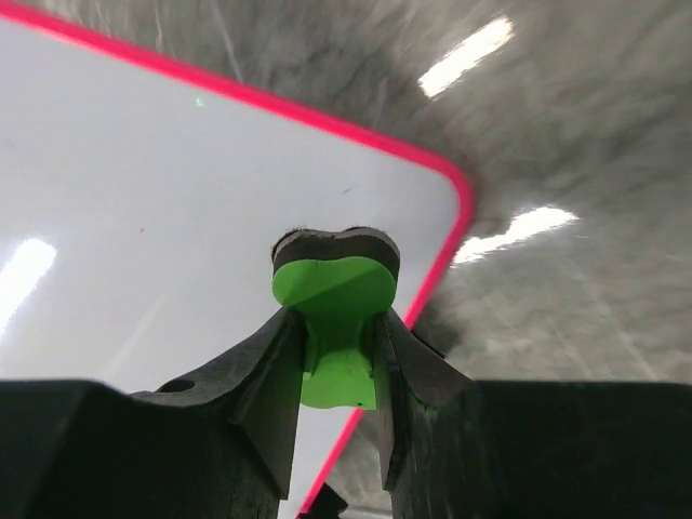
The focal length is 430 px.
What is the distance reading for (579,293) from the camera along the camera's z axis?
176 mm

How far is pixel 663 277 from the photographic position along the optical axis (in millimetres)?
156

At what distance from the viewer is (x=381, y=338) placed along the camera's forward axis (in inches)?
4.29

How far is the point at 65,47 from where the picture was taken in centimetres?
14.2

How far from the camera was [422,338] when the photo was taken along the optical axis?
0.24 meters

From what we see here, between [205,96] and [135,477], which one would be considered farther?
[205,96]

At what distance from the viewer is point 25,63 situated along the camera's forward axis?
0.14 m

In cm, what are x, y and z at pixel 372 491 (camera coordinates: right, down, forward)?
(1.5, 19.6, 35.4)

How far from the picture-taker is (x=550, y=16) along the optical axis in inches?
5.42

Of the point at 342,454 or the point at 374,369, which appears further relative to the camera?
the point at 342,454

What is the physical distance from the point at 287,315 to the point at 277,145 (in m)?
0.08

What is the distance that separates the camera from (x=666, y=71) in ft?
0.42

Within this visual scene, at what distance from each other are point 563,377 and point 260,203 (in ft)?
0.53

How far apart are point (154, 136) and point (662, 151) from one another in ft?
0.59

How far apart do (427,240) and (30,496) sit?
0.580ft

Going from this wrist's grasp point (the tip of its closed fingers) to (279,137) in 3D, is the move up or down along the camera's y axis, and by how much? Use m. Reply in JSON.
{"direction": "up", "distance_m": 0.066}

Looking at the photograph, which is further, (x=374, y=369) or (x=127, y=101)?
(x=127, y=101)

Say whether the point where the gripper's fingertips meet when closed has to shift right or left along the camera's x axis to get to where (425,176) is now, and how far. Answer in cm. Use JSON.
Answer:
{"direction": "right", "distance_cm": 3.6}

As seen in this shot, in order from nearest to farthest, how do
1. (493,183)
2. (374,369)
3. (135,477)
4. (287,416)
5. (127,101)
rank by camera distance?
(135,477)
(287,416)
(374,369)
(127,101)
(493,183)

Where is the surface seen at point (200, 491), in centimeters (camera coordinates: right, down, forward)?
(-2.1, 3.2, 5.7)

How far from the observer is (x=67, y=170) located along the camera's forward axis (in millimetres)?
161

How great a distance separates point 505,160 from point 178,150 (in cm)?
12.8

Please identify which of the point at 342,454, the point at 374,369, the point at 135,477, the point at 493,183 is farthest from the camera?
the point at 342,454

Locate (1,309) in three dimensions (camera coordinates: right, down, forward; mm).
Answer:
(-151, 22, 179)

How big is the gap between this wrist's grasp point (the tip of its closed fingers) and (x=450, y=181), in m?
0.08

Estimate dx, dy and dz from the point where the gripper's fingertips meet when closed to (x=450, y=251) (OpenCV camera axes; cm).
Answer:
(5.0, -2.1, 5.0)

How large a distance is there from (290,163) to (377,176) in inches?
1.46
